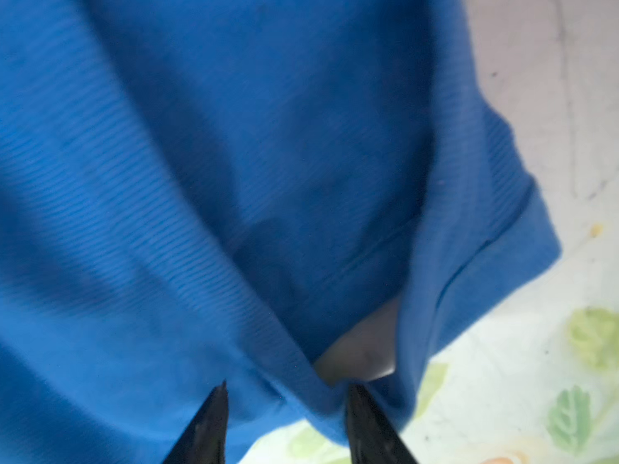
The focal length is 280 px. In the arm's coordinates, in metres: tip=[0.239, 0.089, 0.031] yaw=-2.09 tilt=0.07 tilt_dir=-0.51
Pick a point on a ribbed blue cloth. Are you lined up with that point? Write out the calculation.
Ribbed blue cloth: pixel (194, 163)
Going straight down, the gripper lands at: (285, 401)
Error right in the image ≈ -0.026 m
Error up in the image ≈ 0.072 m
Image right, in the arm's axes = (cos(yaw), sin(yaw)) = (cos(-2.09), sin(-2.09)) = (-0.496, -0.868)
Image up, in the arm's axes = (-sin(yaw), cos(yaw)) = (0.868, -0.496)
Move = error right × image right + error up × image up = -0.026 × (-0.496, -0.868) + 0.072 × (0.868, -0.496) = (0.075, -0.013) m
Target = tip + move = (0.239, 0.089) + (0.075, -0.013) = (0.314, 0.076) m
Length of the move = √(0.075² + (-0.013)²) = 0.076 m
Lined up (within 0.02 m)? 0.076 ≥ 0.02, so no
